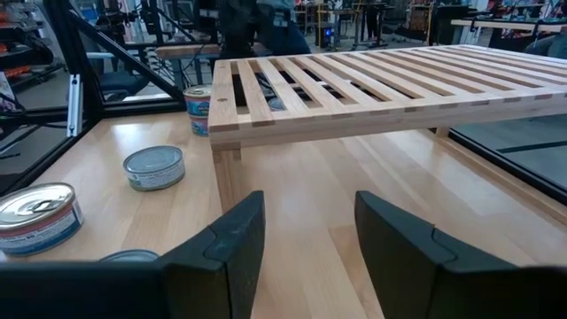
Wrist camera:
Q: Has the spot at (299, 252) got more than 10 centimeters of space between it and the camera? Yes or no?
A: yes
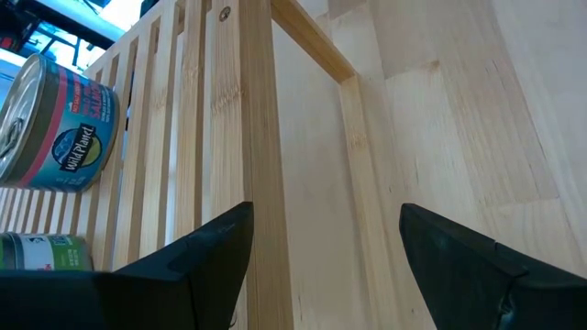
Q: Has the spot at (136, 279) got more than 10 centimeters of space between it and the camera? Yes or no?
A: no
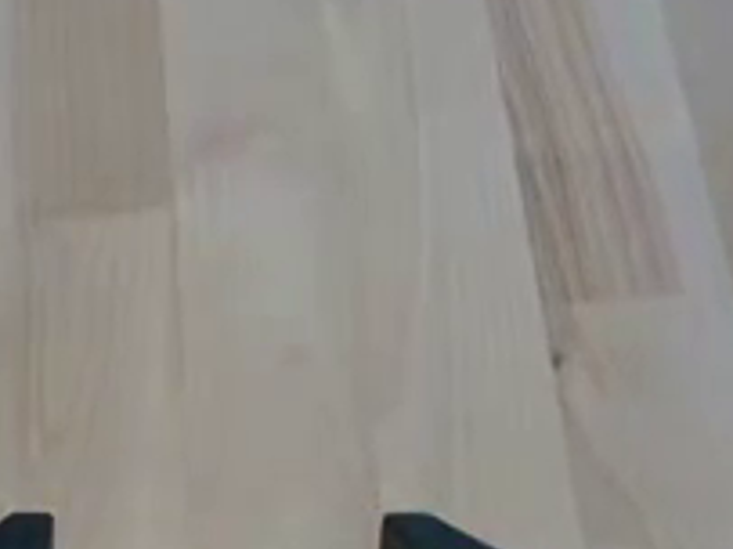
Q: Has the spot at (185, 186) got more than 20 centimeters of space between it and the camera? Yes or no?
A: yes
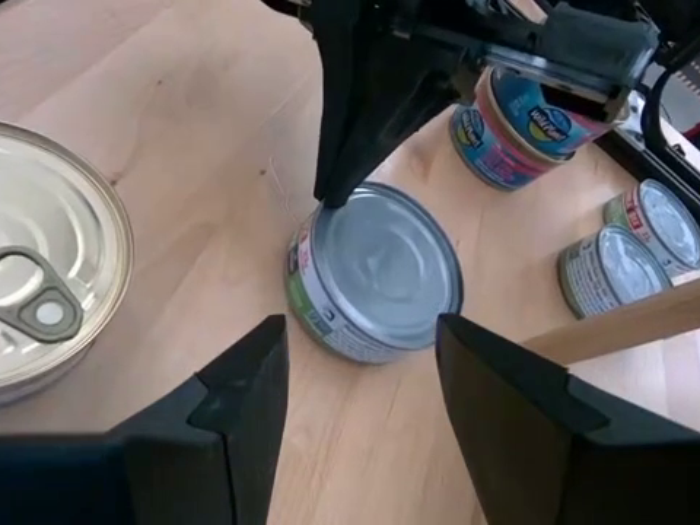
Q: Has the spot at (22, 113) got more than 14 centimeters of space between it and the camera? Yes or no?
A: yes
